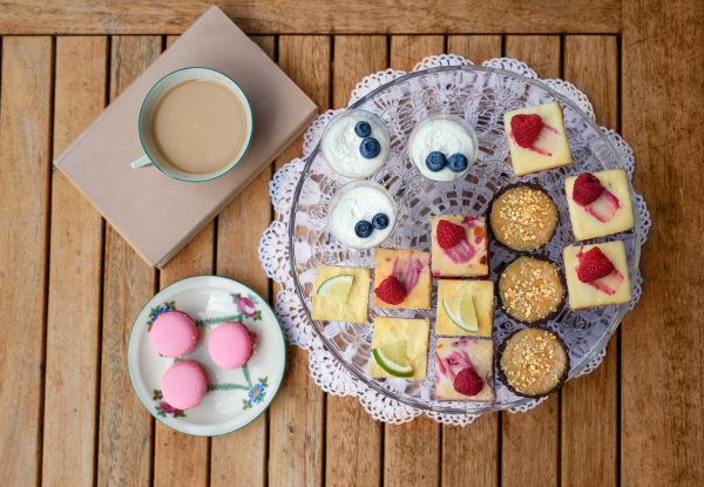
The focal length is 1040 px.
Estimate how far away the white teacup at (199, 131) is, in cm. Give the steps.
Opposite edges: (138, 122), (253, 122)
Actual size ≈ 10.5 cm
Size in the image = 253 − 138 = 115 px
Distance = focal length × actual size / size in the image = 1040 × 10.5 / 115 = 95.0 cm
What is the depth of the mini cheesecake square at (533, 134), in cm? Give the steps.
Opposite edges: (531, 106), (544, 170)
Actual size ≈ 5.7 cm
Size in the image = √((544 − 531)² + (170 − 106)²) = 65 px
Distance = focal length × actual size / size in the image = 1040 × 5.7 / 65 = 91.2 cm
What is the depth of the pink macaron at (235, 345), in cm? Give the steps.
Opposite edges: (207, 343), (256, 343)
Actual size ≈ 4.5 cm
Size in the image = 256 − 207 = 49 px
Distance = focal length × actual size / size in the image = 1040 × 4.5 / 49 = 95.5 cm
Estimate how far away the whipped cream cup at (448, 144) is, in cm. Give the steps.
Opposite edges: (407, 147), (477, 147)
Actual size ≈ 6.2 cm
Size in the image = 477 − 407 = 70 px
Distance = focal length × actual size / size in the image = 1040 × 6.2 / 70 = 92.1 cm
